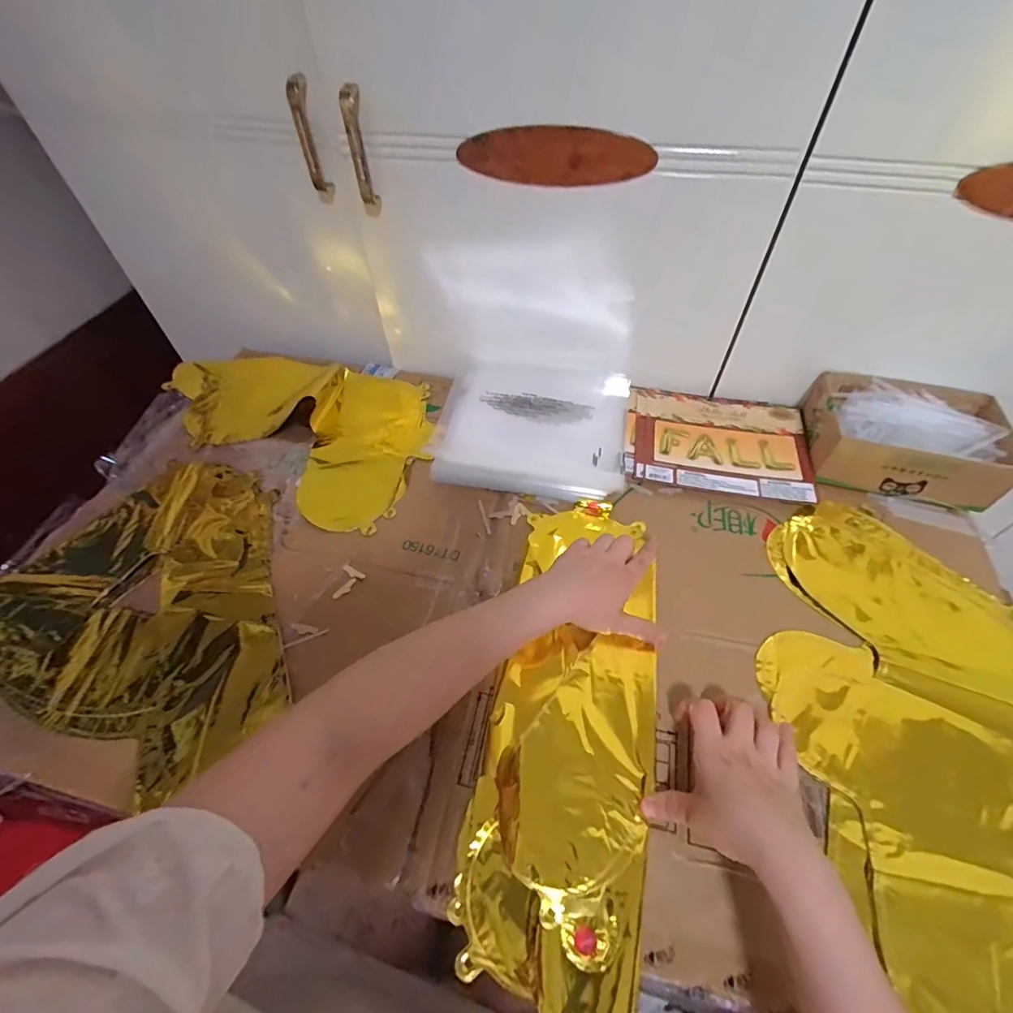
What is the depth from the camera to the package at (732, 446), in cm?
60.2
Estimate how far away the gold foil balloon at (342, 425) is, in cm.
63.9
